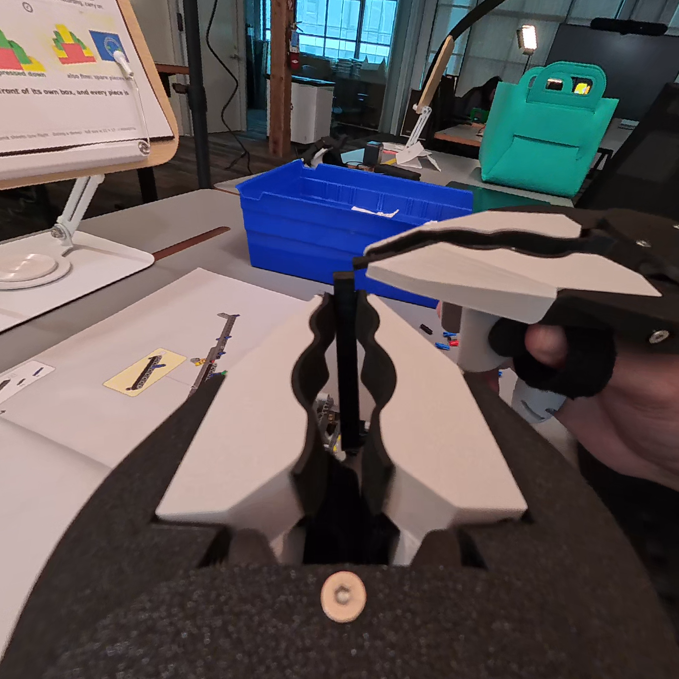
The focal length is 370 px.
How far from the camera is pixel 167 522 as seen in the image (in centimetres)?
6.4

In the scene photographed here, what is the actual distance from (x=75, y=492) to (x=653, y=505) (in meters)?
0.35

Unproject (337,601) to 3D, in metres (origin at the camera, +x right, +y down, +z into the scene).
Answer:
(0.000, 0.037, 0.051)

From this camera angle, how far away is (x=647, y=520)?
0.728 feet

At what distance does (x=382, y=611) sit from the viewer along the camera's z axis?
1.89 inches

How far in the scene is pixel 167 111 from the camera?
41.8cm

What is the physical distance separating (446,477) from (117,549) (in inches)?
2.25

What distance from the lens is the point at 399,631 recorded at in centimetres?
4.6

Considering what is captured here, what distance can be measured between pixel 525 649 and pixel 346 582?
0.02m

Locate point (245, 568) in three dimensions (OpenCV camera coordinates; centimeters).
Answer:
(-1.3, 3.3, 5.3)

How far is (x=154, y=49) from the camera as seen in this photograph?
3969 millimetres

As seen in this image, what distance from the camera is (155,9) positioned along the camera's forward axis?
3.85 meters

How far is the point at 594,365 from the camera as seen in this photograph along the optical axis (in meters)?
0.13

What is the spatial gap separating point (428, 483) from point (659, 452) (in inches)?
6.59

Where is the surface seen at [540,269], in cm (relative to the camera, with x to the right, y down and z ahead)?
(7.1, -2.4, 12.7)

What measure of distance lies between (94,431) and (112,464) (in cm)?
3.4

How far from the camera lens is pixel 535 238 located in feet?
0.49
